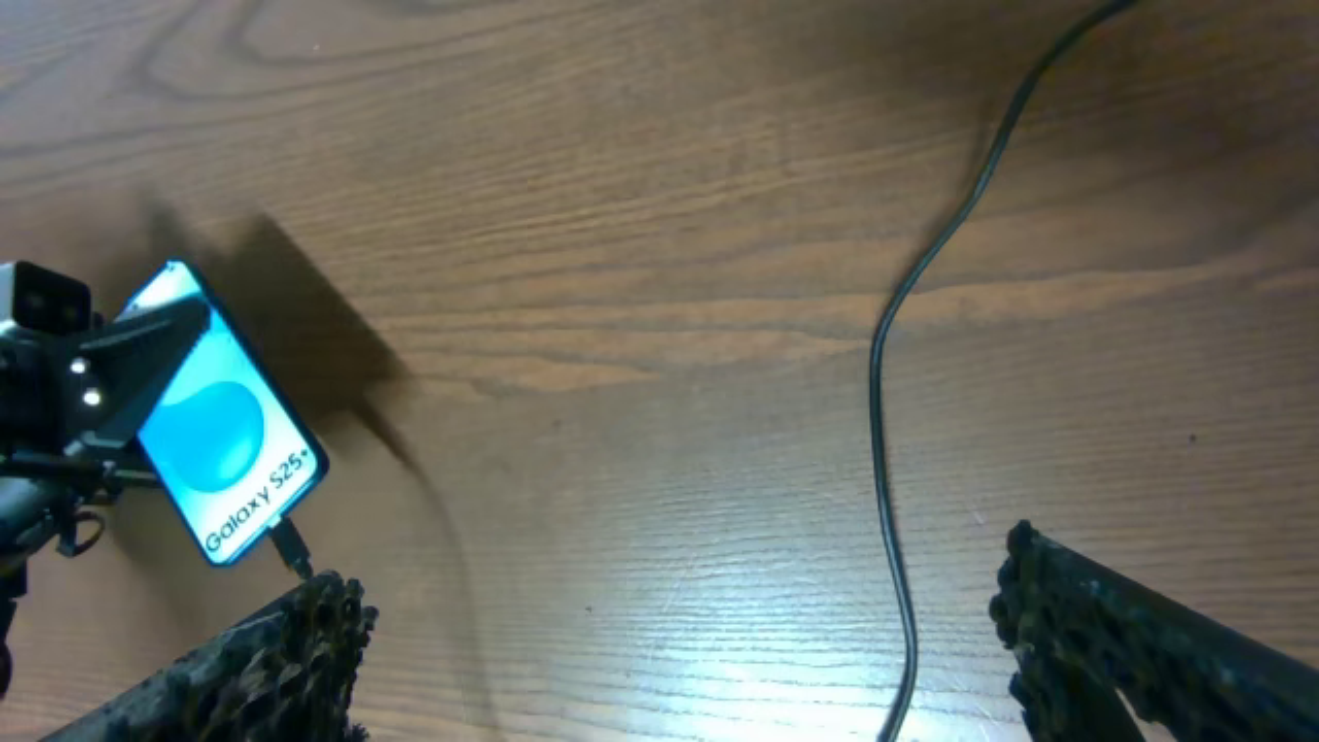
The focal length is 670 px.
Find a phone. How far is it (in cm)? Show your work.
Location: (235, 454)
Endpoints: (144, 451), (263, 369)
Span in pixels = sqrt((263 - 144)^2 + (451 - 369)^2) = 145 px
Physical span: about 7.5 cm
Depth = focal length * physical span / span in pixels = 670 * 7.5 / 145 = 34.7 cm
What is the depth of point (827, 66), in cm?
30.7
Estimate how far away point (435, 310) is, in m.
0.368
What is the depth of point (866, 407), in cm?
29.7
